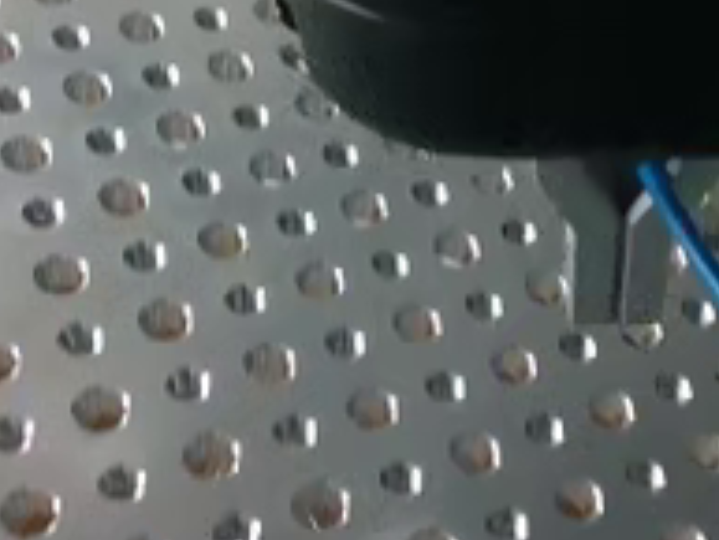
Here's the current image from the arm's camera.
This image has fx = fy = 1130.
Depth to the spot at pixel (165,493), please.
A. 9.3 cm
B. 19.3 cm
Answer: B.
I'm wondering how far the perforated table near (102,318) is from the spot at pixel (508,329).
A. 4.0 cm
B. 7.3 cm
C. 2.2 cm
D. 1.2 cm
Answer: B.
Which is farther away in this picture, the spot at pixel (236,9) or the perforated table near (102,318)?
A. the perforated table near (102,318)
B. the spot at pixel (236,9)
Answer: B.
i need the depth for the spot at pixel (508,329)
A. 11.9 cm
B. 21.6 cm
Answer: B.
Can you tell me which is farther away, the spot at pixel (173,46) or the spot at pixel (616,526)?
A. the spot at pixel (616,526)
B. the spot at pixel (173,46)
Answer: B.
